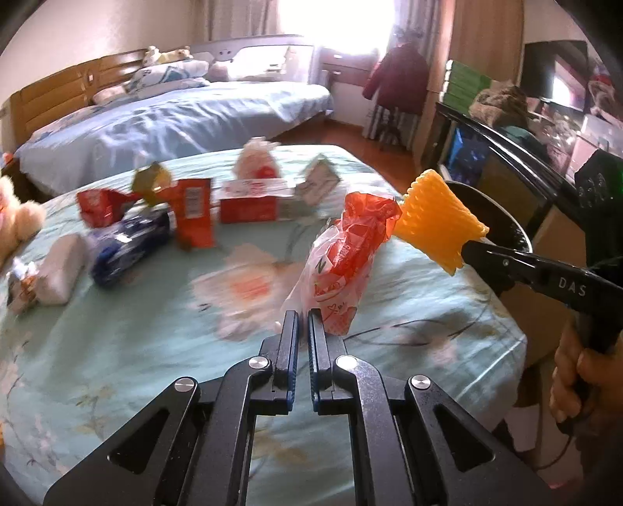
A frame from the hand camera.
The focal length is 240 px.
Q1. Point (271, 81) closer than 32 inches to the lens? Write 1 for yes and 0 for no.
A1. 0

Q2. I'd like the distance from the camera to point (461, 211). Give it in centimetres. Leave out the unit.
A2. 15.5

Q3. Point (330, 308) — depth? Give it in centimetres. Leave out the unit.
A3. 12.4

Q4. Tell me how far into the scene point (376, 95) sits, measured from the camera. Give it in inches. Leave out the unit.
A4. 68.9

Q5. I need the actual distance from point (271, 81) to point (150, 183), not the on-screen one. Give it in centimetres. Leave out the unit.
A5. 195.5

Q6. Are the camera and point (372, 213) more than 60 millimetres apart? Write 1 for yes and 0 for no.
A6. 1

